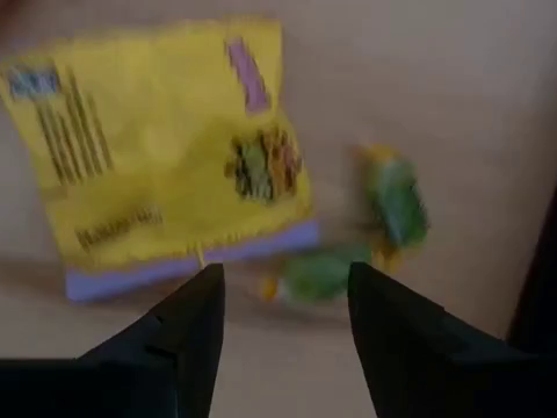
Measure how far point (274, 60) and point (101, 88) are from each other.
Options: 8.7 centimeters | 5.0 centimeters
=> 5.0 centimeters
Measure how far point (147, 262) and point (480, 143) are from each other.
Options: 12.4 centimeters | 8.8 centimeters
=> 12.4 centimeters
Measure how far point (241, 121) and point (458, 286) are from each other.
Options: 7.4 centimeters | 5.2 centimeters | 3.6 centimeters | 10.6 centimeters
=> 10.6 centimeters
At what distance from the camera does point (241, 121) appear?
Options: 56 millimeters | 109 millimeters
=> 109 millimeters
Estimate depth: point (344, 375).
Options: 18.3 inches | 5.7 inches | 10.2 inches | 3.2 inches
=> 5.7 inches
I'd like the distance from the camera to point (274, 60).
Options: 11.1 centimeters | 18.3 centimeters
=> 11.1 centimeters
